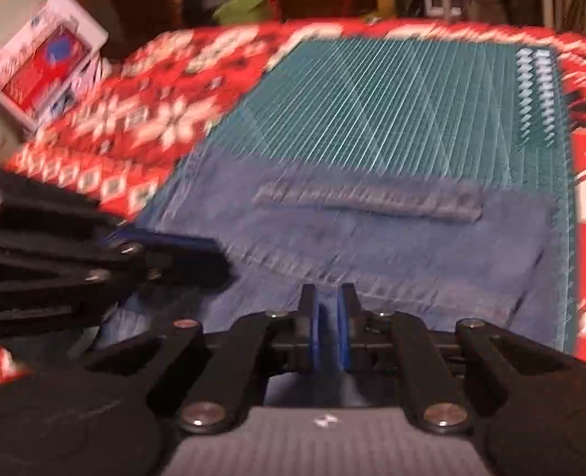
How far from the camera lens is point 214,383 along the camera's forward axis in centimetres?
6.9

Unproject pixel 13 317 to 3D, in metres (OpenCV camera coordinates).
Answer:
(-0.088, 0.027, 0.106)

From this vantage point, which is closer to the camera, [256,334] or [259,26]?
[256,334]

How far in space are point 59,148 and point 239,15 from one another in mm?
1503

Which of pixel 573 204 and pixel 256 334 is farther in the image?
pixel 573 204

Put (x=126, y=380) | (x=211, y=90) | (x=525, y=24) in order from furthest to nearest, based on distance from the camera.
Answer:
(x=525, y=24) > (x=211, y=90) > (x=126, y=380)

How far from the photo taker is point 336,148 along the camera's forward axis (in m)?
0.306

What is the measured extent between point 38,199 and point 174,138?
0.772 ft

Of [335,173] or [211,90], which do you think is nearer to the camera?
[335,173]

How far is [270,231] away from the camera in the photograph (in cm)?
22.1

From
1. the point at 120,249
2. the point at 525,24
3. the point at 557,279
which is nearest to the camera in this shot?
the point at 120,249

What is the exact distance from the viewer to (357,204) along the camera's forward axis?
0.707ft

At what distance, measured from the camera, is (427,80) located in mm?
343

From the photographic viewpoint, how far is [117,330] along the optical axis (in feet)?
0.673

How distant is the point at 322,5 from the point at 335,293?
1.846 m

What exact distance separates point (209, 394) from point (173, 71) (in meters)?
0.534

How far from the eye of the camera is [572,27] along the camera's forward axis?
1.173 m

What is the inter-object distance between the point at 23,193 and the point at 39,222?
2.0cm

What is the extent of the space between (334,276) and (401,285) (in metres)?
0.032

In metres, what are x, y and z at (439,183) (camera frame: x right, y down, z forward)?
(0.078, -0.028, 0.211)

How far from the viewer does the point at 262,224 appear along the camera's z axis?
0.226m

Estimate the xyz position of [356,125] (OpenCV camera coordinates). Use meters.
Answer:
(0.051, -0.090, 0.321)

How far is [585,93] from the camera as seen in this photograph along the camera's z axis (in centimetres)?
27.8
